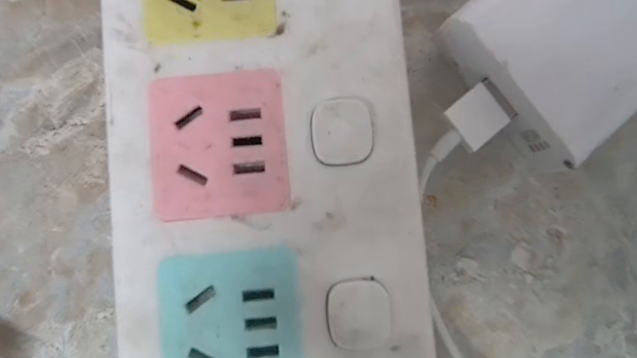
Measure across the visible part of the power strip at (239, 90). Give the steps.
Physical span ≈ 7.7 cm
Endpoints: (107, 96), (405, 83)
Apparent span = √((405 − 107)² + (96 − 83)²) = 298 px
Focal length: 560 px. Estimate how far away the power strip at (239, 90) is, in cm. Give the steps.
Distance = focal length × physical span / apparent span = 560 × 7.7 / 298 = 14.5 cm
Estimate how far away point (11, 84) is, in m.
0.176
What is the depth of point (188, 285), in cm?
14.1
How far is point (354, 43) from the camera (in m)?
0.147
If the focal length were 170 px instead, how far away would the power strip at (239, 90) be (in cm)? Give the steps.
Distance = focal length × physical span / apparent span = 170 × 7.7 / 298 = 4.4 cm
